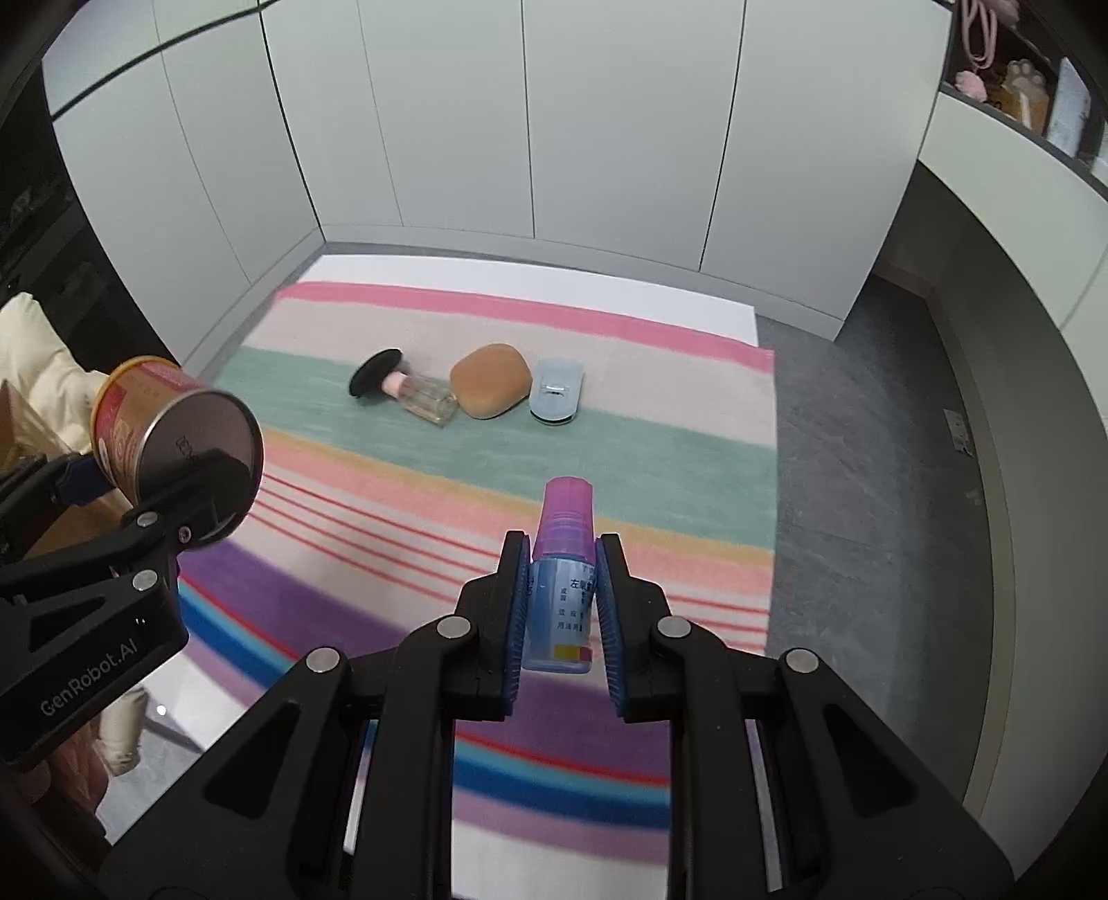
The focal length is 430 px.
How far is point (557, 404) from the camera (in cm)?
31.7
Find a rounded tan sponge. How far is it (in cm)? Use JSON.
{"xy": [490, 379], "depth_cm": 32.2}
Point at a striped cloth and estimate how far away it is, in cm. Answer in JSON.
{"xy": [379, 511], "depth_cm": 28.1}
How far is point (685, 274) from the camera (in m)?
1.06
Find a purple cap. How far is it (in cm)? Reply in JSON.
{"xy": [567, 498], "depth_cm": 12.2}
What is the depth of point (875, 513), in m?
0.73
